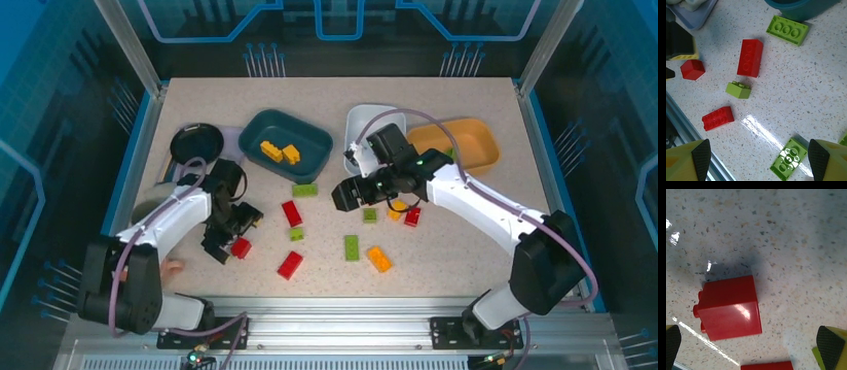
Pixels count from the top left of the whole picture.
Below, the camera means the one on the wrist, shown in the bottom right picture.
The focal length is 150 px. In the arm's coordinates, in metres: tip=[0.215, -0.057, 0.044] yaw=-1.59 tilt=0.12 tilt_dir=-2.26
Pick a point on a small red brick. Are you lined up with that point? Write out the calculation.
Small red brick: pixel (728, 307)
Going straight down, the gripper lands at: (747, 325)
Gap right in the picture: about -0.011 m
Gap up in the picture: about 0.016 m
Picture right, in the arm's axes = (cos(yaw), sin(yaw)) = (cos(-1.59), sin(-1.59)) = (-0.019, -1.000)
Picture up, in the arm's axes = (-sin(yaw), cos(yaw)) = (1.000, -0.019)
Move = gap right * picture right + gap up * picture up = -0.011 * (-0.019, -1.000) + 0.016 * (1.000, -0.019) = (0.016, 0.011) m
Goal = tip + move = (0.215, -0.057) + (0.016, 0.011) = (0.231, -0.046) m
Length of the move = sqrt(0.016^2 + 0.011^2) = 0.019 m
Lined up (within 0.02 m)? 0.019 < 0.02, so yes
